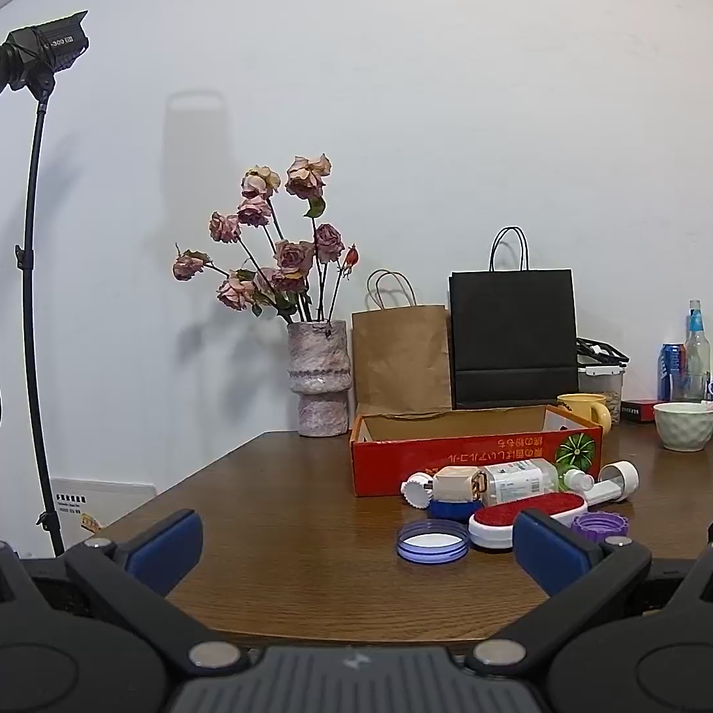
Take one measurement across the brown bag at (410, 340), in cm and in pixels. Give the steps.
Actual size: about 20.3 cm
Endpoints: (352, 343), (447, 339)
Apparent size = sqrt((447 - 352)^2 + (343 - 339)^2) = 95 px
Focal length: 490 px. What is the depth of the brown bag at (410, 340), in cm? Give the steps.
Distance from the camera = focal length * actual size / apparent size = 490 * 20.3 / 95 = 104.7 cm
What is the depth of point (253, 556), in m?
0.433
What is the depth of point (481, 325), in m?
0.929
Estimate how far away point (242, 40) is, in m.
1.035
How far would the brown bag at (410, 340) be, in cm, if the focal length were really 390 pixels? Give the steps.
Distance from the camera = focal length * actual size / apparent size = 390 * 20.3 / 95 = 83.3 cm
